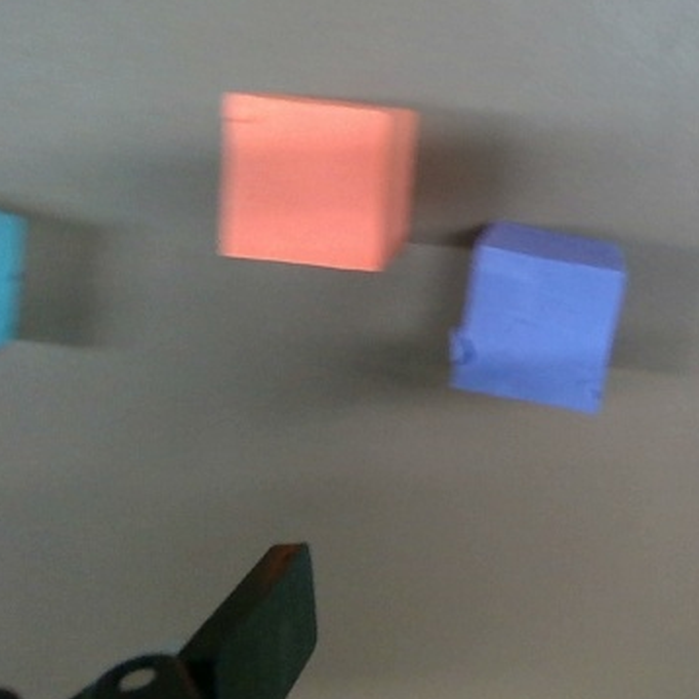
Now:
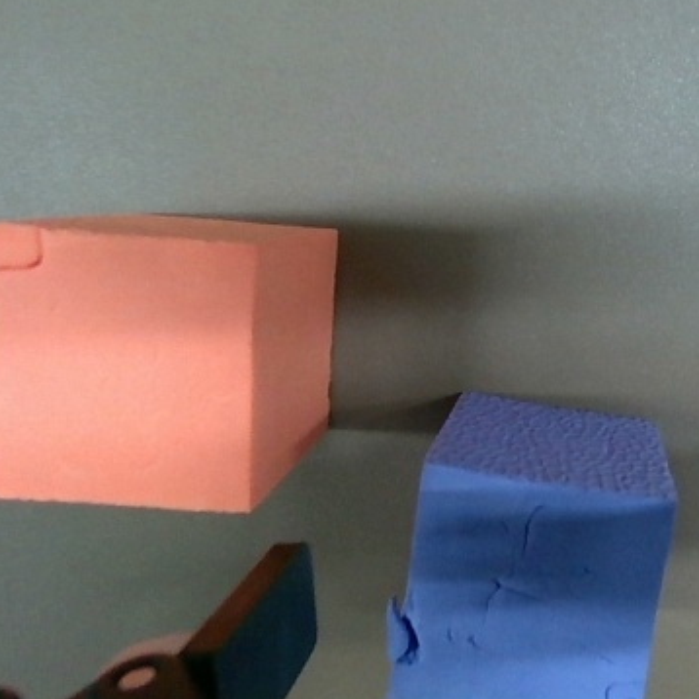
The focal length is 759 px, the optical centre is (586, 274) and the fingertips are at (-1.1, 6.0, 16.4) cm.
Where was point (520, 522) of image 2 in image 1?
[535, 283]
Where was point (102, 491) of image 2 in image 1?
[291, 254]
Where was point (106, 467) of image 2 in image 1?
[294, 240]
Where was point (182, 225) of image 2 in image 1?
[338, 102]
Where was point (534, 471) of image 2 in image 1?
[544, 255]
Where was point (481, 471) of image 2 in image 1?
[514, 252]
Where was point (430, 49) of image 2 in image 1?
out of view
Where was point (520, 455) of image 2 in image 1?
[535, 249]
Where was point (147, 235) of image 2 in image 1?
[322, 105]
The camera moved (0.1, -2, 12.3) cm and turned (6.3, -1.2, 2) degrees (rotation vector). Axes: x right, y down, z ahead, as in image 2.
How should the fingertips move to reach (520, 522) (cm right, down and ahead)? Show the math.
Match in image 1: (535, 283)
Lens distortion: small
Without the rotation = (535, 283) rotated by (-6.3, 1.2, -2) degrees = (552, 368)
Disparity in y = 368 - 522 = -154 px
Pixels from centre = 368 - 274 = 94 px
Depth = (focal length * move down - pixels from centre * move ahead) / disparity = (759 * (-2) - 94 * 12.3) / (-154) = (-1518 - 1156.2) / (-154) = -2674.2 / (-154) = 17.4 cm
Right of the camera = (x - centre x) * depth / focal length = (520 - 586) * 17.4 / 759 = -1.5 cm
Down from the camera = (y - centre y) * depth / focal length = (522 - 274) * 17.4 / 759 = 5.7 cm
Offset = (right, down, depth) - fingertips = (-1.5, 5.7, 17.4) - (-1.1, 6.0, 16.4) = (-0.4, -0.3, 1.0) cm
If I closed now, would that point be between the fingertips? maybe
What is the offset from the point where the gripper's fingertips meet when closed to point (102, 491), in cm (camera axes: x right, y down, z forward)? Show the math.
Match in image 1: (291, 254)
Lens distortion: small
Without the rotation = (291, 254) rotated by (-6.3, 1.2, -2) degrees = (309, 347)
Disparity in x = 309 - 102 = 207 px
Pixels from centre = 309 - 586 = -277 px
Depth = (focal length * move right - pixels from centre * move ahead) / disparity = (759 * 0.1 - (-277) * 12.3) / 207 = (75.9 - (-3407.1)) / 207 = 3483 / 207 = 16.8 cm
Right of the camera = (x - centre x) * depth / focal length = (102 - 586) * 16.8 / 759 = -10.7 cm
Down from the camera = (y - centre y) * depth / focal length = (491 - 274) * 16.8 / 759 = 4.8 cm
Offset = (right, down, depth) - fingertips = (-10.7, 4.8, 16.8) - (-1.1, 6.0, 16.4) = (-9.6, -1.2, 0.4) cm
If I closed now, would that point be between the fingertips? no
